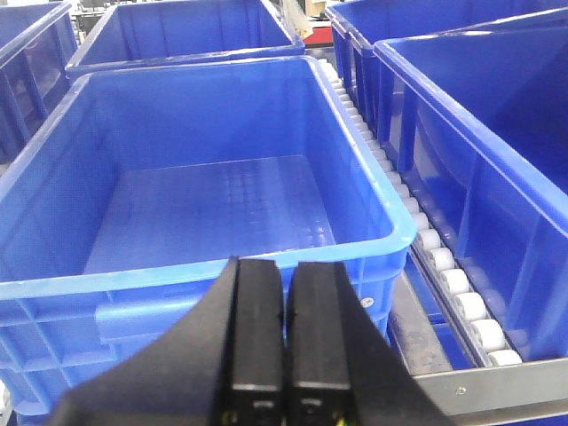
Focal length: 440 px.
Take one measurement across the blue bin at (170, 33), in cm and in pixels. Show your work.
Real size ≈ 34.4 cm
Edges: (83, 44), (283, 21)
Apparent size = √((283 - 83)² + (44 - 21)²) = 201 px
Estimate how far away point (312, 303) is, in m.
0.10
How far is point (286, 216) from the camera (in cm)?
56.7
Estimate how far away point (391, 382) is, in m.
0.08
